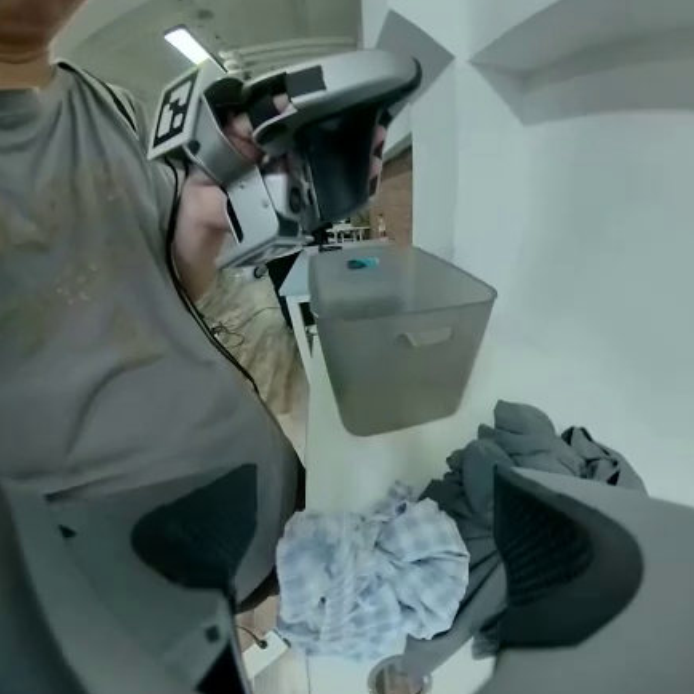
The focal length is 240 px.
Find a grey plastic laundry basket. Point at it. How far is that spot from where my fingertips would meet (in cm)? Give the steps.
Where the fingertips would meet: at (352, 468), depth ≈ 10.7 cm
Grey plastic laundry basket: at (403, 320), depth ≈ 27.5 cm
Forward = object depth − fingertip depth = 27.5 − 10.7 = 16.8 cm
Right of the fingertips ≈ 4.8 cm
Down from the fingertips ≈ -9.2 cm
Distance = √(forward² + right² + down²) = √(16.8² + 4.8² + (-9.2)²) = 19.7 cm
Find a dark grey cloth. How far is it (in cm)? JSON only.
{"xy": [523, 435], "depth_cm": 29.3}
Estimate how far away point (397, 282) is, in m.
0.592
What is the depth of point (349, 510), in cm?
29.8
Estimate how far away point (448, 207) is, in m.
0.579
